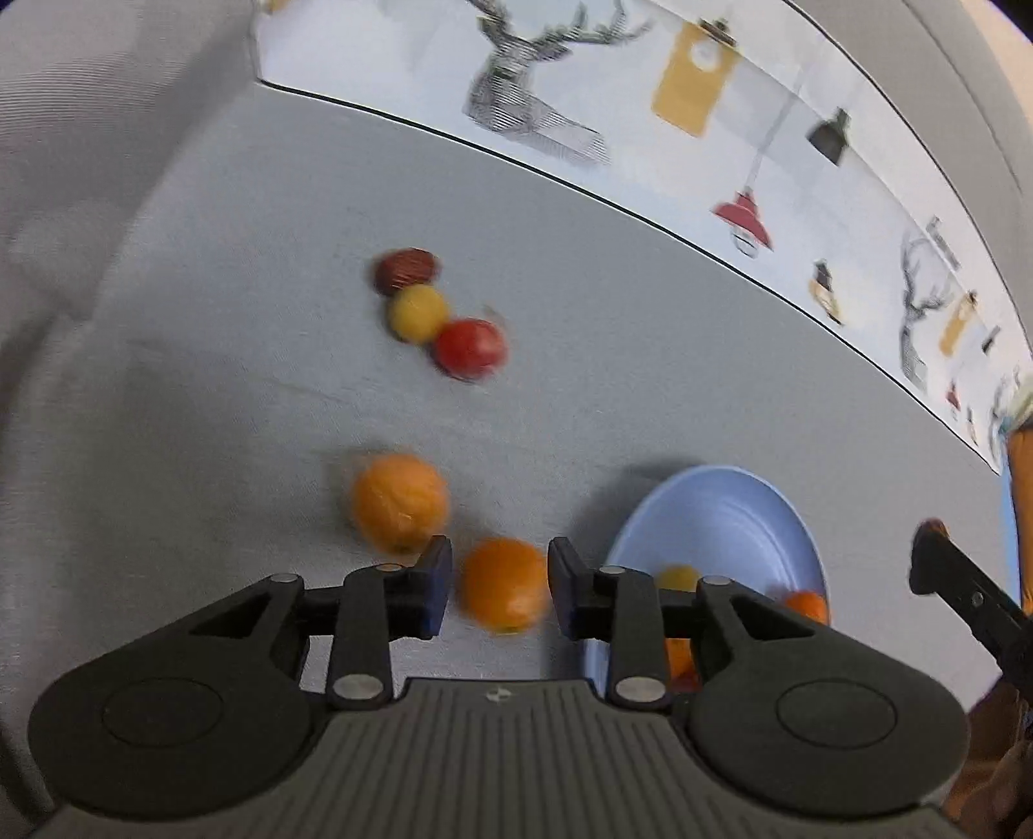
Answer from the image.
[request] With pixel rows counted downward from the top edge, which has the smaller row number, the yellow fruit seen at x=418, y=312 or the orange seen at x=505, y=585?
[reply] The yellow fruit
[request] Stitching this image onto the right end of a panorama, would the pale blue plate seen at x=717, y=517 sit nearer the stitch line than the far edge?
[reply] No
